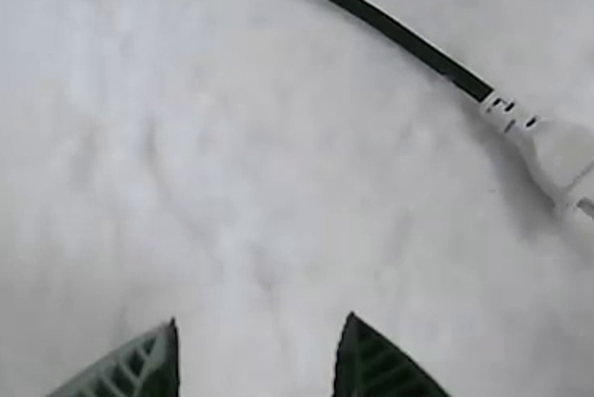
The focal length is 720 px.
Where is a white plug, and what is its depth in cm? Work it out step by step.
Position in the image: (570, 159)
Edges: (553, 202), (586, 129)
Size in the image = sqrt((586 - 553)**2 + (202 - 129)**2) = 80 px
Physical size ~ 2.1 cm
Distance from the camera = focal length * physical size / size in the image = 720 * 2.1 / 80 = 18.9 cm
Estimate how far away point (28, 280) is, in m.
0.211
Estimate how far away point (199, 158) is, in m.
0.215
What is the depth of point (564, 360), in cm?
18.4
